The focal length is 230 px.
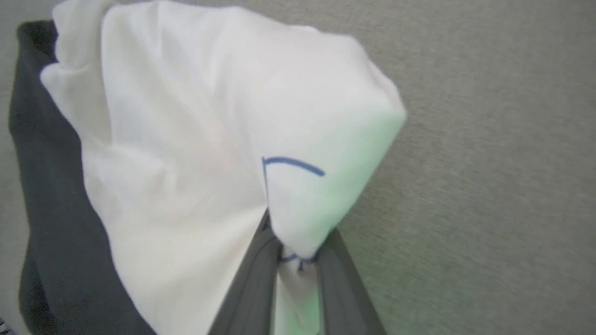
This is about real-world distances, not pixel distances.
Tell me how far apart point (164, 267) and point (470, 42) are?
0.23 m

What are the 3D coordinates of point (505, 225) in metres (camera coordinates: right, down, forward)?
(0.112, 0.032, 0.118)

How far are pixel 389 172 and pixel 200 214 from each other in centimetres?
10.5

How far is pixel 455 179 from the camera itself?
0.13 m

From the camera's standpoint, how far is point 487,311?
11.0cm

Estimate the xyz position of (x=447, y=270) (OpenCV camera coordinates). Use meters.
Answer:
(0.078, 0.054, 0.116)

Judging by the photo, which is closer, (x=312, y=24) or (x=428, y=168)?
(x=428, y=168)

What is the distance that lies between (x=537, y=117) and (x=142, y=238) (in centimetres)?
23.6

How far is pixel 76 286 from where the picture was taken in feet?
0.39

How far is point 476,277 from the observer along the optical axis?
0.374 ft

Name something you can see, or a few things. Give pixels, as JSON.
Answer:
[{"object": "garment", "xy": [186, 139]}]

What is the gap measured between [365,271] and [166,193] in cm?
11.2

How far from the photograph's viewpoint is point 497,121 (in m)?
0.13

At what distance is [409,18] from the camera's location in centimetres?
15.6

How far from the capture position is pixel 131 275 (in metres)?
0.12

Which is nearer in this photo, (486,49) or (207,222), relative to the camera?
(207,222)

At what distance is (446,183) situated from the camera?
126 mm
